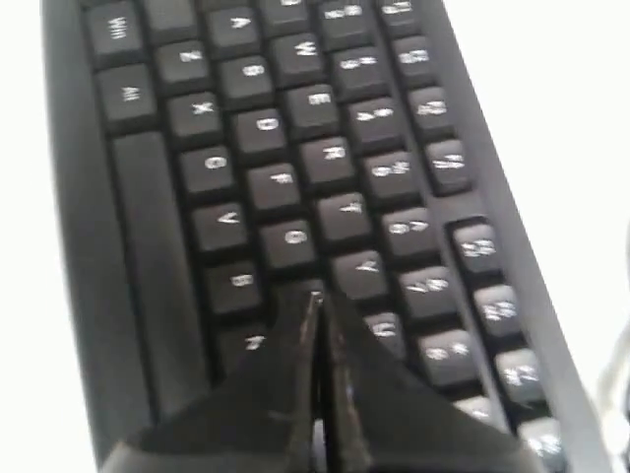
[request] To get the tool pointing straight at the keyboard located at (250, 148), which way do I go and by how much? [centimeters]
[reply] left by 2.1, up by 4.0
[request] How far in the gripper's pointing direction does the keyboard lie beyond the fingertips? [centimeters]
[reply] 5.2
